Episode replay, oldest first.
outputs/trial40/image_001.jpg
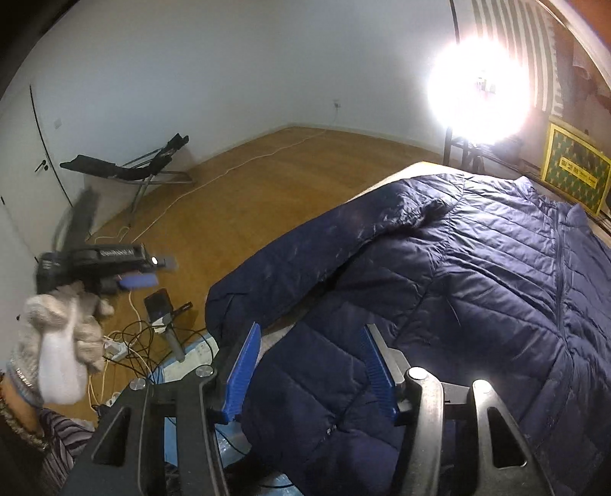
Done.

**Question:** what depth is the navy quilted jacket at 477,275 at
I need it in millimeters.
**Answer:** approximately 227 mm

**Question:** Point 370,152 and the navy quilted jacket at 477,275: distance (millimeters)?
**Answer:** approximately 1497 mm

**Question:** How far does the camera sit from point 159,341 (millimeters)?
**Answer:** approximately 698 mm

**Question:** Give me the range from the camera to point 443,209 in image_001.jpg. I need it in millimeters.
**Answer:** approximately 357 mm

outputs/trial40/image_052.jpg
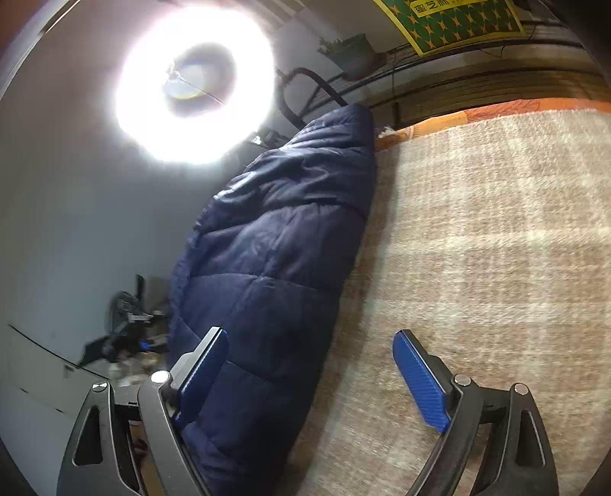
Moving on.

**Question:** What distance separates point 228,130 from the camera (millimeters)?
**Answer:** approximately 436 mm

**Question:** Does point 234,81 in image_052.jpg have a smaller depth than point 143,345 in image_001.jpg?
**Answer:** yes

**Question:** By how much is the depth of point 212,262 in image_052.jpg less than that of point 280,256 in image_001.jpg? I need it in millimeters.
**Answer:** 91 mm

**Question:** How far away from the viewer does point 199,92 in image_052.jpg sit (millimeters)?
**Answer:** approximately 368 mm

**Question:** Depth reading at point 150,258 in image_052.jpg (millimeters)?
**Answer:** approximately 2050 mm

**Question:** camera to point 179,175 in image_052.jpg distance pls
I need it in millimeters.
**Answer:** approximately 2155 mm

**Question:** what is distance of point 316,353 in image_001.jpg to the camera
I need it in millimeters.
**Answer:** approximately 228 mm

